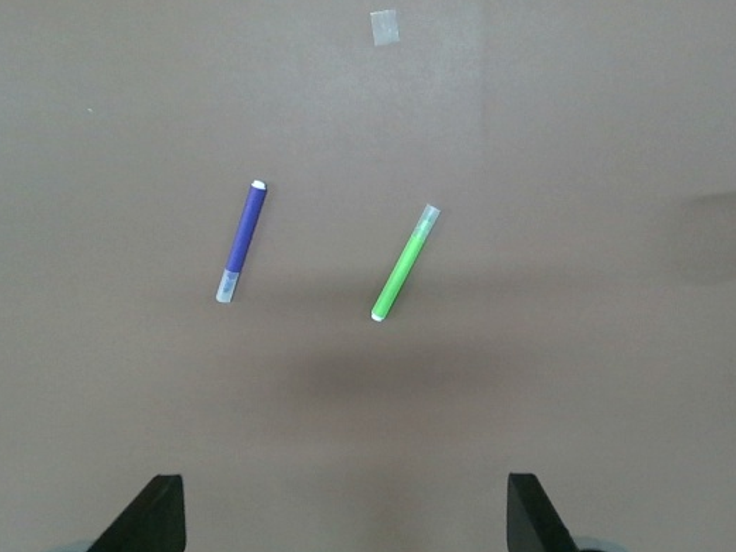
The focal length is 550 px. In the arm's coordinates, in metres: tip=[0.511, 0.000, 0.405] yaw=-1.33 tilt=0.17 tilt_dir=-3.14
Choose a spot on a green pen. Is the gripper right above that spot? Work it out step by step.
Green pen: at (403, 263)
Where the gripper would land: (386, 241)
Error right in the picture ≈ 0.017 m
Error up in the picture ≈ -0.021 m
Picture right, in the arm's axes = (cos(yaw), sin(yaw)) = (cos(-1.33), sin(-1.33)) = (0.238, -0.971)
Picture up, in the arm's axes = (-sin(yaw), cos(yaw)) = (0.971, 0.238)
Move = error right × picture right + error up × picture up = 0.017 × (0.238, -0.971) + (-0.021) × (0.971, 0.238) = (-0.016, -0.022) m
Target = tip + move = (0.511, 0.000) + (-0.016, -0.022) = (0.495, -0.022) m
Distance to move = √((-0.016)² + (-0.022)²) = 0.027 m
Lined up (within 0.02 m)? 0.027 ≥ 0.02, so no
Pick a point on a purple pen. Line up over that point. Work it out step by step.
Purple pen: at (242, 243)
Where the gripper would land: (386, 241)
Error right in the picture ≈ -0.148 m
Error up in the picture ≈ 0.001 m
Picture right, in the arm's axes = (cos(yaw), sin(yaw)) = (cos(-1.33), sin(-1.33)) = (0.238, -0.971)
Picture up, in the arm's axes = (-sin(yaw), cos(yaw)) = (0.971, 0.238)
Move = error right × picture right + error up × picture up = -0.148 × (0.238, -0.971) + 0.001 × (0.971, 0.238) = (-0.034, 0.144) m
Target = tip + move = (0.511, 0.000) + (-0.034, 0.144) = (0.477, 0.144) m
Distance to move = √((-0.034)² + 0.144²) = 0.148 m
Lined up before moving (within 0.02 m)? 0.148 ≥ 0.02, so no
